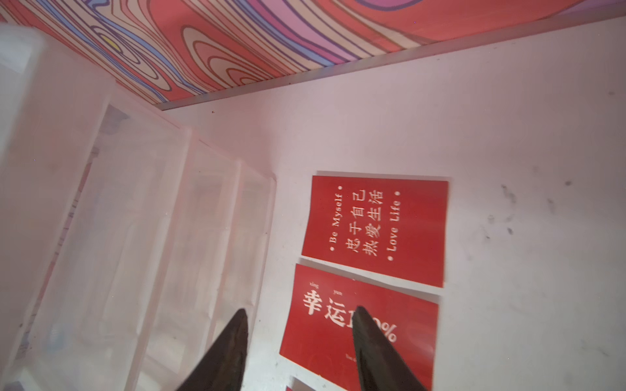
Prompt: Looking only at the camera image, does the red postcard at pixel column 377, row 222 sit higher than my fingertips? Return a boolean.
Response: true

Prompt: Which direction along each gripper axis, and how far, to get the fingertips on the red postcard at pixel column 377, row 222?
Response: right 80 mm, down 43 mm and forward 139 mm

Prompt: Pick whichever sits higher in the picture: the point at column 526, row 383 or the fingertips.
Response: the fingertips

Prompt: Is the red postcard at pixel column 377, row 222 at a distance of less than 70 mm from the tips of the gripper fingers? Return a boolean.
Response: false

